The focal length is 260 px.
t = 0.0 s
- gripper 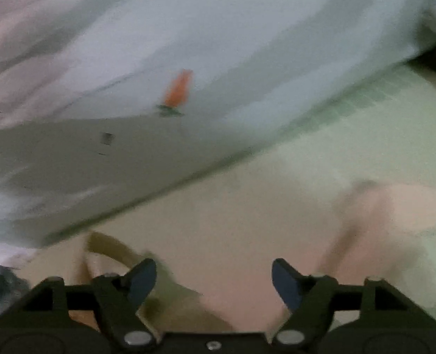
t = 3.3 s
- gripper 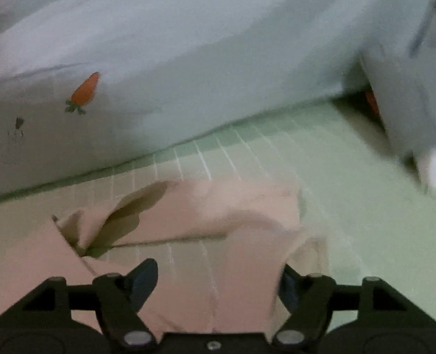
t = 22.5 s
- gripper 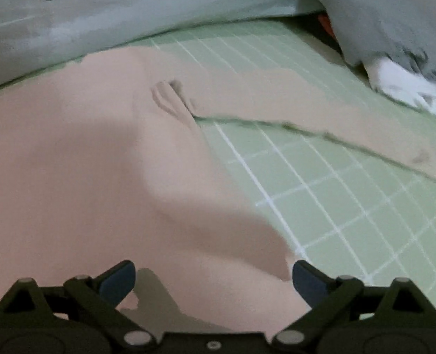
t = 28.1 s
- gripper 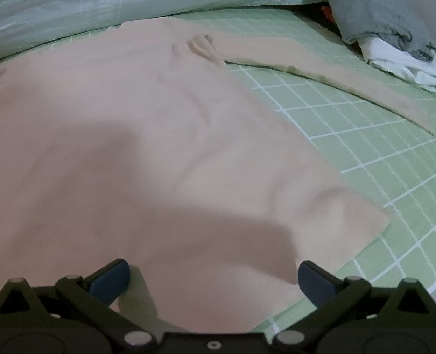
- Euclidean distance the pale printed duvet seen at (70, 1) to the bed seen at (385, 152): 0.526 m.
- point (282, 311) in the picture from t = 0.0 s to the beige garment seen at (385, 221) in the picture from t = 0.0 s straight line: 0.132 m.
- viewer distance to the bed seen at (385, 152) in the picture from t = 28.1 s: 0.246 m.
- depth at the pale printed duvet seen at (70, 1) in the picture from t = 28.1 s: 0.320 m.
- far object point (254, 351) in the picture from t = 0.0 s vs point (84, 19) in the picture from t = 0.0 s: Point (84, 19) in the picture from t = 0.0 s.
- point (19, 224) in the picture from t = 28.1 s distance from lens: 0.153 m.
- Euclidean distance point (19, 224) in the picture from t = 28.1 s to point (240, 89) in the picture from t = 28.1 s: 0.253 m.
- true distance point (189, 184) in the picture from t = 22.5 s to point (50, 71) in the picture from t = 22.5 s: 0.325 m.
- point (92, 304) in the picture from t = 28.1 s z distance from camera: 0.065 m.
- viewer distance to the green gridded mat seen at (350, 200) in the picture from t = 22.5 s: 0.209 m.
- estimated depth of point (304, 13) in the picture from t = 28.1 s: 0.613 m.
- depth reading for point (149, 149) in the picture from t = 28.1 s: 0.204 m.
